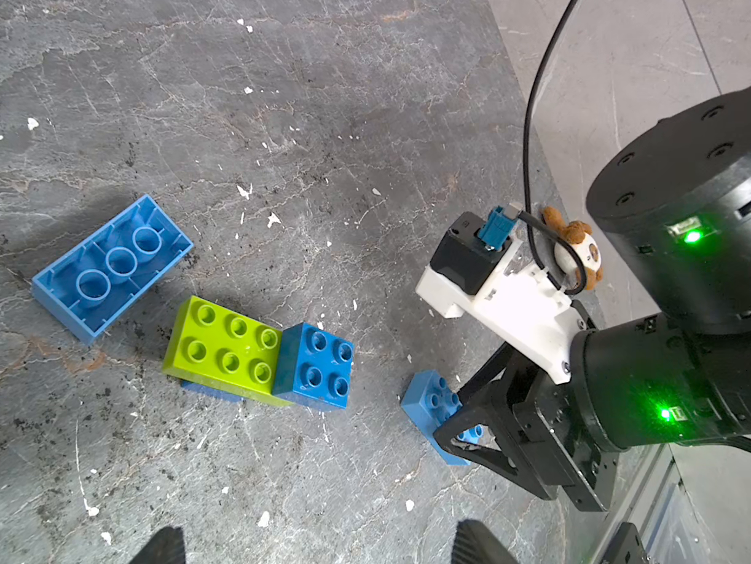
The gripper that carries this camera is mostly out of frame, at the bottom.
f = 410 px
lateral and vertical end effector move to the upside-down blue long brick seen at (111, 266) (inches)	left: 3.7, up: 1.0
viewer distance to the upside-down blue long brick seen at (111, 266) (inches)	7.3
the lime-green long brick seen at (224, 345) sideways correction (inches)	left: 1.7
the lime-green long brick seen at (224, 345) along-axis offset from the jaw tips (inches)	3.9
gripper approach distance the blue square brick seen at (318, 364) (inches)	4.0
